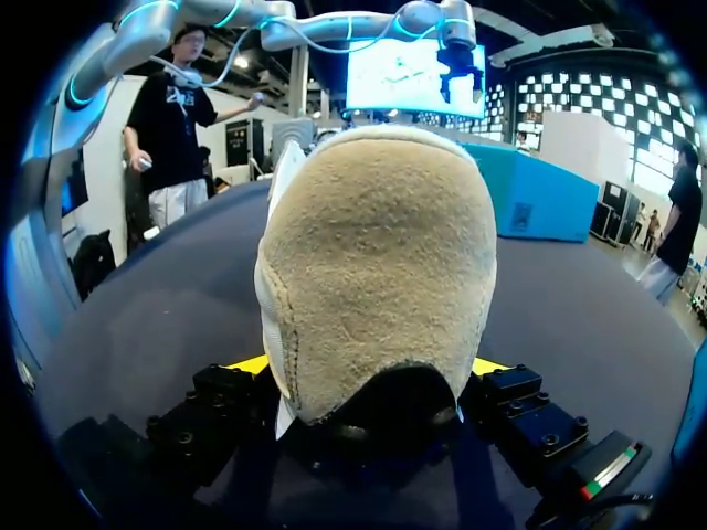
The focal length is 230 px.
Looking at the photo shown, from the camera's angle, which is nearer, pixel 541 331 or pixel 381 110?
pixel 541 331

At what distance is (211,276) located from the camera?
20.6 cm

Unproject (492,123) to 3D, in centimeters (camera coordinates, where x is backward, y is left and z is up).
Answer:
(-480.8, -340.7, 410.5)

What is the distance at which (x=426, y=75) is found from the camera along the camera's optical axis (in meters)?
1.172

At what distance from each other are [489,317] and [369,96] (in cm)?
181.1

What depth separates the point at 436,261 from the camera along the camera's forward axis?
0.058 m

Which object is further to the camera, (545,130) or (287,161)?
(545,130)

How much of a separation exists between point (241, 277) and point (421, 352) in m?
0.204

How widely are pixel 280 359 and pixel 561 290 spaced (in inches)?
11.29

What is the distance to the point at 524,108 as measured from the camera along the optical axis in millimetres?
4162

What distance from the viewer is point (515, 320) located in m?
0.165

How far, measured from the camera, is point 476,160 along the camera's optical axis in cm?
36.1

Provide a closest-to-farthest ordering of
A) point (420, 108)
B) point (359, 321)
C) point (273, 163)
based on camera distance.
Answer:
point (359, 321) → point (420, 108) → point (273, 163)

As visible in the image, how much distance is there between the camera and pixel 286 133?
2.574 metres

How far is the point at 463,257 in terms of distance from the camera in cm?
6.0

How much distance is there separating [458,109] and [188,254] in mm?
1714

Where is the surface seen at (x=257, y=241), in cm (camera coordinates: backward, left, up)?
(-28.4, 14.8, 4.0)

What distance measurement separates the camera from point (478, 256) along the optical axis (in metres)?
0.062

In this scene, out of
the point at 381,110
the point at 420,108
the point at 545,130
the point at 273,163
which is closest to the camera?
the point at 420,108

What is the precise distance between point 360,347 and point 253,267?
20.7 centimetres

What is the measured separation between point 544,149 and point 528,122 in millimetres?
1035

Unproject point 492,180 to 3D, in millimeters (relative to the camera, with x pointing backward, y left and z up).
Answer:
(-328, -206, 152)

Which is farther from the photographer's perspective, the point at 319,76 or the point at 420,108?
the point at 319,76
